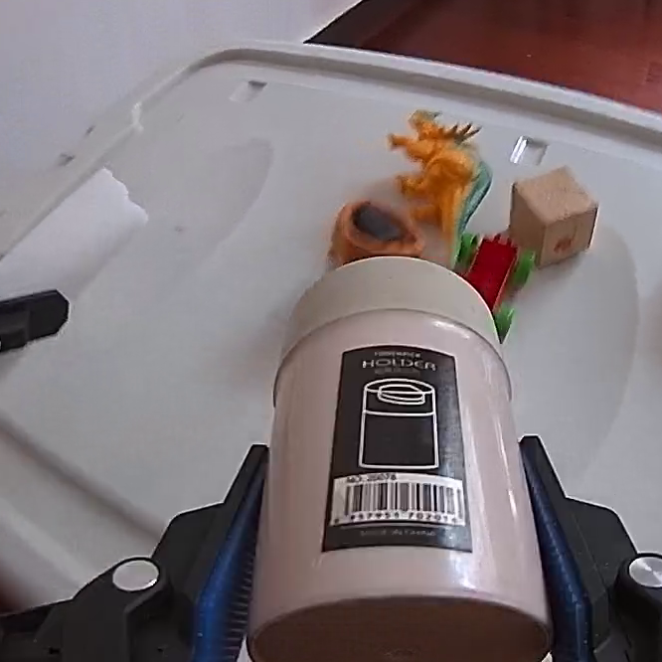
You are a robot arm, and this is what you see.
Across, is the tan wooden block bigger than 0.03 meters?
Yes.

Please tell me the depth of the tan wooden block as seen from the camera. (Unit: meters) No need to be exact.
0.31

